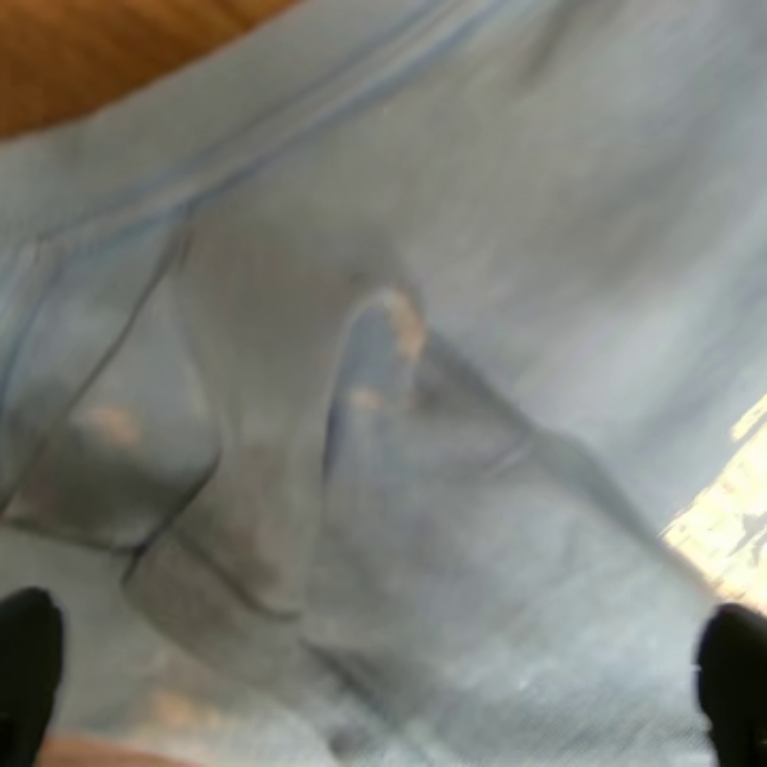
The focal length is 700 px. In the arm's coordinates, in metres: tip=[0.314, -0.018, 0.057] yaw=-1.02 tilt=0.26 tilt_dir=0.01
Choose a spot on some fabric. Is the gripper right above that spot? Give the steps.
Fabric: at (495, 333)
Going straight down, the gripper lands at: (343, 465)
Error right in the image: about 0.034 m
Error up in the image: about 0.031 m
Image right, in the arm's axes = (cos(yaw), sin(yaw)) = (cos(-1.02), sin(-1.02)) = (0.523, -0.852)
Image up, in the arm's axes = (-sin(yaw), cos(yaw)) = (0.852, 0.523)
Move = error right * image right + error up * image up = 0.034 * (0.523, -0.852) + 0.031 * (0.852, 0.523) = (0.044, -0.013) m
Target = tip + move = (0.314, -0.018) + (0.044, -0.013) = (0.358, -0.031) m
Length of the move = sqrt(0.044^2 + (-0.013)^2) = 0.046 m
Lined up (within 0.02 m)? 0.046 >= 0.02, so no
